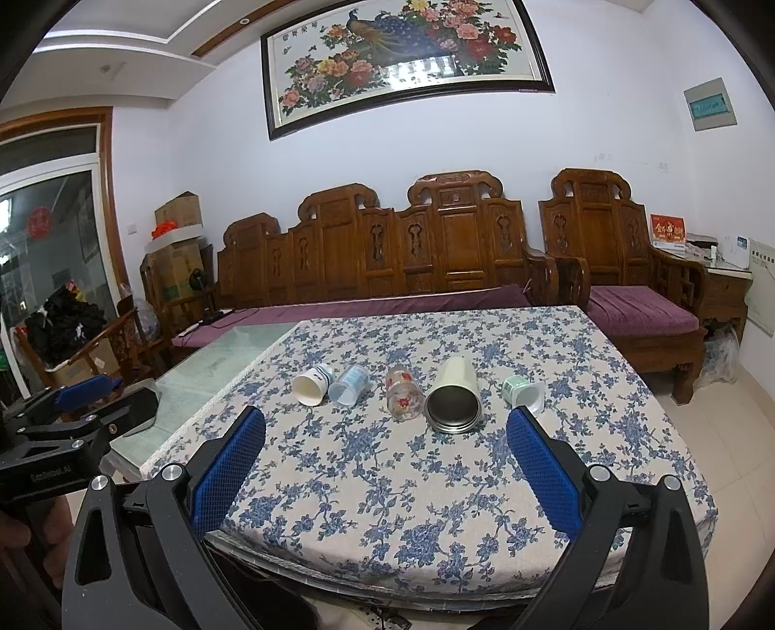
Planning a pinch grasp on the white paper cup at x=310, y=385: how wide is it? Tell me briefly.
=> 0.064 m, roughly.
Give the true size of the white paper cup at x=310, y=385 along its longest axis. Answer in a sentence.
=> I'd say 0.092 m.
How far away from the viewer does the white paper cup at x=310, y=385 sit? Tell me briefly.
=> Maybe 0.573 m.
